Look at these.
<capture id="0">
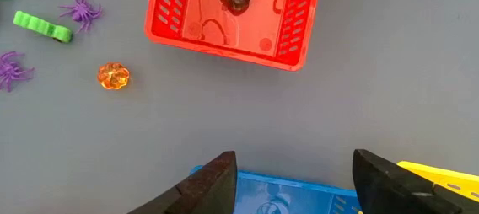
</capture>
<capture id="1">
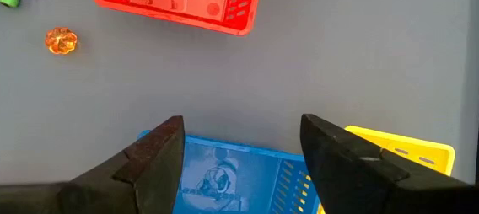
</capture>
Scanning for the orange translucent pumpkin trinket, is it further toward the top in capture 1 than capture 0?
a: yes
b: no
a
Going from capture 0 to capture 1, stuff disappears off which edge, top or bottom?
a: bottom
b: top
b
